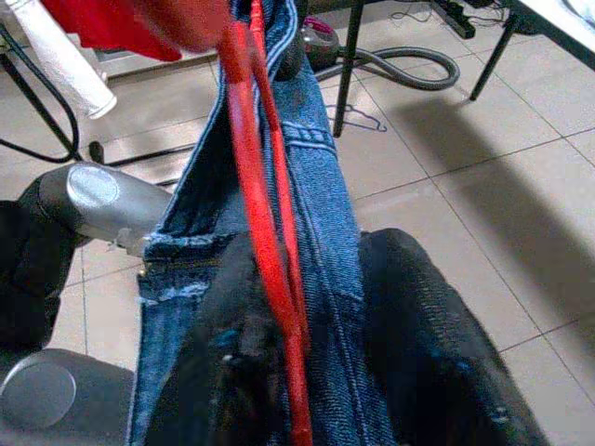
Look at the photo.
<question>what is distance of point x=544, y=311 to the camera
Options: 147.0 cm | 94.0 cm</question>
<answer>94.0 cm</answer>
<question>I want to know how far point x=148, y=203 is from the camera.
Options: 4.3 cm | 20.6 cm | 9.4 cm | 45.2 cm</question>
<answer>45.2 cm</answer>
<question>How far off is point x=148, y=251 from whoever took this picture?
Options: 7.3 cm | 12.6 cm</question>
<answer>12.6 cm</answer>
